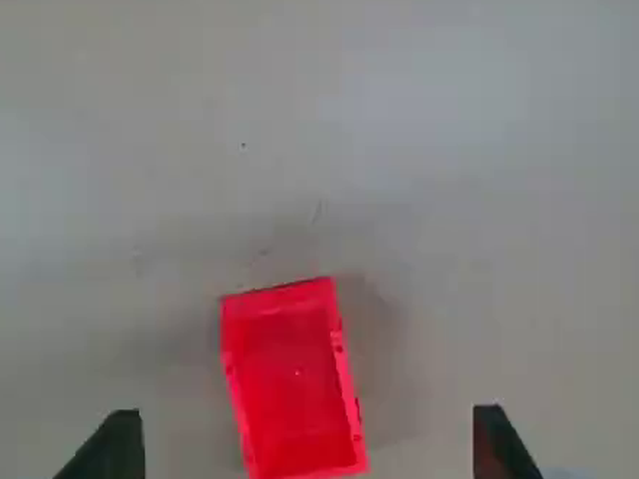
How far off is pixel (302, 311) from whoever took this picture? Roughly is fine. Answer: 23 in
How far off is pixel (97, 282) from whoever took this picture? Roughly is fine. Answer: 23 in
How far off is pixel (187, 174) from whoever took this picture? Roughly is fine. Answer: 22 in
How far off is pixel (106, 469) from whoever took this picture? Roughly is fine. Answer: 5 in
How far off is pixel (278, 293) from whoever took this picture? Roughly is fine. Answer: 22 in
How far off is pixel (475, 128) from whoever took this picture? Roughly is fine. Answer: 21 in
